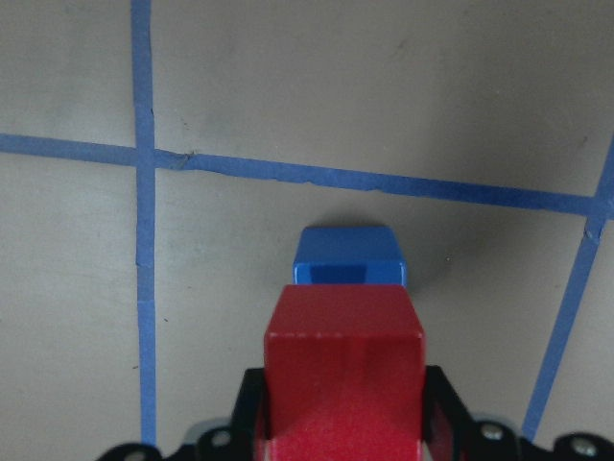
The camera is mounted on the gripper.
- How far from the camera would you say the red block near (343, 366) is? No need to be exact. Say it as you would aloud.
- One hundred forty-two millimetres.
- Tell me how far it is between the blue block near (348, 257) and the point at (325, 68). No need to be exact. Say it as you would aloud.
- Ninety-three millimetres.
- Please report the distance between the lens and the blue block near (348, 257). No need to be exact. Say it as you would aloud.
- Two hundred millimetres.
- Please tell me the depth of the point at (109, 31) as seen from the camera. No need to be exact. Say it as you would aloud.
- Two hundred sixteen millimetres.
- what is distance of the point at (254, 148) to the camera
No need to be exact. Say it as you would aloud.
- Two hundred thirty millimetres.
- What is the depth value of the point at (325, 68)? No need to be exact. Say it as you would aloud.
- Two hundred sixteen millimetres.
